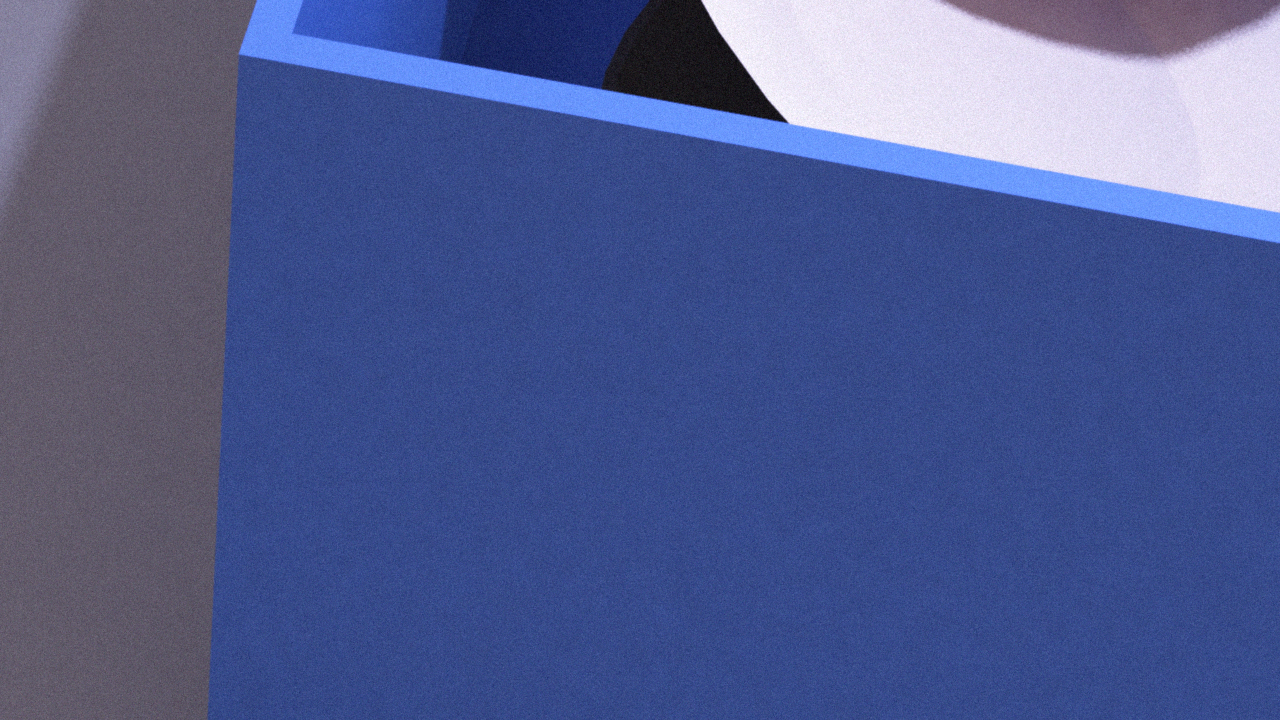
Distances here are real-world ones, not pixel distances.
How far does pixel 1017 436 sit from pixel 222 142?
32.5cm

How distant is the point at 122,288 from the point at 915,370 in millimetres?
294

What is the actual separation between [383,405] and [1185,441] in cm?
13.9

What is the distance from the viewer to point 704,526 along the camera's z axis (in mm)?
694

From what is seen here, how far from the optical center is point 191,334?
89.3 cm

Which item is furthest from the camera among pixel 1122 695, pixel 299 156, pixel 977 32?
pixel 977 32

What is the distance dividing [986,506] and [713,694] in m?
0.07

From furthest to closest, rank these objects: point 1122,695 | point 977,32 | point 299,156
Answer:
point 977,32 → point 1122,695 → point 299,156

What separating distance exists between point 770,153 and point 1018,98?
7.41 inches

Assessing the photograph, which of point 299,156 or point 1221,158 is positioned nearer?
point 299,156

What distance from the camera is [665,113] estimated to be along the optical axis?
63.3 centimetres

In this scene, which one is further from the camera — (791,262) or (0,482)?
(0,482)

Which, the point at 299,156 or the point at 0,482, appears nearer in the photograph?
the point at 299,156

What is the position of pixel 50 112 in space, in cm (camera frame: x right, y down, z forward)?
(-14.2, -5.9, 94.0)

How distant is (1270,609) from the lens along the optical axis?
687mm

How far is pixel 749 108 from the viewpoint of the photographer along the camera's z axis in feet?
2.91

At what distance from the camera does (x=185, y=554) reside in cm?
84.7

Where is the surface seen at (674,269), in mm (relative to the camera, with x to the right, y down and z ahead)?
(6, -15, 651)

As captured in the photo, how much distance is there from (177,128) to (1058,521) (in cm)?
33.0

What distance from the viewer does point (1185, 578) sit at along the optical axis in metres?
0.69

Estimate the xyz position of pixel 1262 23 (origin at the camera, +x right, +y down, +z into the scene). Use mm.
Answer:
(137, -74, 863)

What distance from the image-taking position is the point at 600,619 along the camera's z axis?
715mm

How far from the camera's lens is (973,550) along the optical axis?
2.256ft
